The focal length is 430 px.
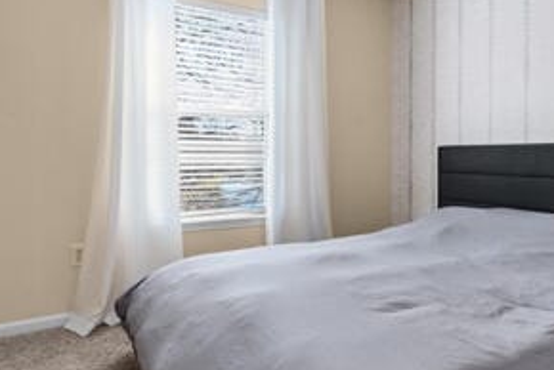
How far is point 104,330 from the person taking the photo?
2.71m

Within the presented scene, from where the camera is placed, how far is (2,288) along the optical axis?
2670mm

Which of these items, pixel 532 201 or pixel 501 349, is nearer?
pixel 501 349

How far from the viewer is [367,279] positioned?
161 centimetres

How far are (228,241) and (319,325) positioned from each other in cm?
202

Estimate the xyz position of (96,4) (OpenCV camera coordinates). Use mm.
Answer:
(-1087, -1131, 2767)

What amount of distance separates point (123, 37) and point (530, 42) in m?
2.52

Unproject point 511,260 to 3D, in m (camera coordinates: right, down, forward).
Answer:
(1.00, 0.32, 1.74)

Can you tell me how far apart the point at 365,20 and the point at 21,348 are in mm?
3291

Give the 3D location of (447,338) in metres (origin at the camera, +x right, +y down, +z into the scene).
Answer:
(0.46, 0.41, 1.13)

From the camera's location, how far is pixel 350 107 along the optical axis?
11.8 ft

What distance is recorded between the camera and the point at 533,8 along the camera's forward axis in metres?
2.44

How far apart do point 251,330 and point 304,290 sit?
286mm

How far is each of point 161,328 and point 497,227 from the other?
1.63 meters

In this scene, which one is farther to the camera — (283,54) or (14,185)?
(283,54)

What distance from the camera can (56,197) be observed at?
9.02 ft

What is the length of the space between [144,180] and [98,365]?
1.05 m

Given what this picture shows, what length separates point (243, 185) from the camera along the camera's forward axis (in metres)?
3.27

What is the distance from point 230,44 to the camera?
3135mm

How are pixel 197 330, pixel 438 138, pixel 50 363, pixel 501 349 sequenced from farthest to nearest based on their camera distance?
pixel 438 138, pixel 50 363, pixel 197 330, pixel 501 349

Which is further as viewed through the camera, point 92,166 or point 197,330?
point 92,166

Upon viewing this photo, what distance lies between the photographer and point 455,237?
2.17m

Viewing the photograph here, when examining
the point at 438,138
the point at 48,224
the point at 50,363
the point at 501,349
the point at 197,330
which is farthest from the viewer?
the point at 438,138
